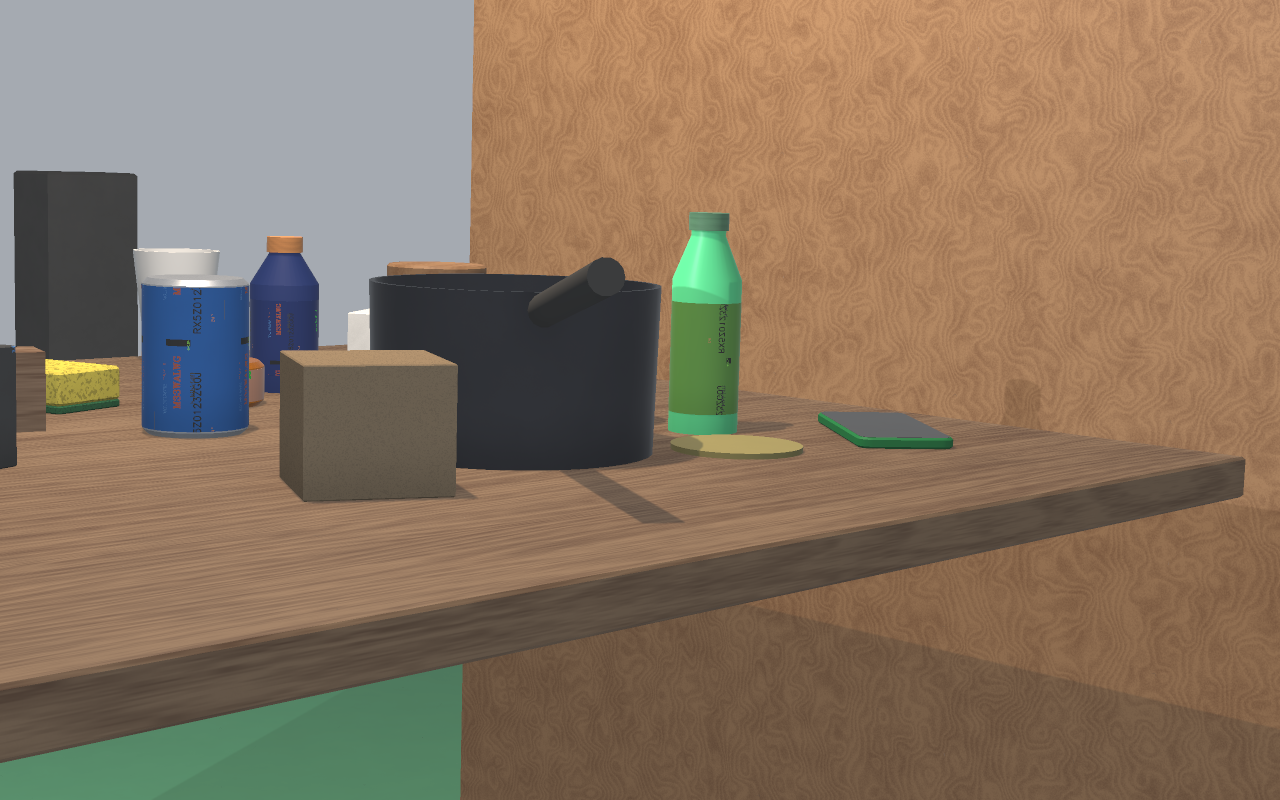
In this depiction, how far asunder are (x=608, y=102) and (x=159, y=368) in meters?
0.796

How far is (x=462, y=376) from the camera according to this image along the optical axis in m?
1.227

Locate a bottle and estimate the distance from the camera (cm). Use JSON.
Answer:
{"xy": [705, 332], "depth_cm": 141.4}

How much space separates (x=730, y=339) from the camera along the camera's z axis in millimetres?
1422

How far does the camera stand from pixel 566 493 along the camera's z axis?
1.152 m

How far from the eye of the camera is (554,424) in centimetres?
123.4

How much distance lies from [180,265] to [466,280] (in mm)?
477

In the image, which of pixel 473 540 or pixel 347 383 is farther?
pixel 347 383

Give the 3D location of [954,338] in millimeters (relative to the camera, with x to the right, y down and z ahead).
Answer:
(282, -55, 1721)

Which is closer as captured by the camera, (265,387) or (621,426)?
(621,426)

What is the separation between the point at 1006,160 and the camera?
1670 mm

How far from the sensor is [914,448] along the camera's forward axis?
1.381 metres

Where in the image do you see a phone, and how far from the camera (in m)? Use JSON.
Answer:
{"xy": [884, 430], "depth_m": 1.416}

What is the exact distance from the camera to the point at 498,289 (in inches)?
55.51

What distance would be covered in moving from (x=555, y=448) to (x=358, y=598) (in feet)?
1.273

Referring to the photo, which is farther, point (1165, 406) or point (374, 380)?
point (1165, 406)

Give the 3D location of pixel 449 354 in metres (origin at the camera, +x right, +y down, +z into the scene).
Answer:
(-0.122, -0.029, 1.229)

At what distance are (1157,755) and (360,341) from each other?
777mm

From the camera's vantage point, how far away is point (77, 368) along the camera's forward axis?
1461mm
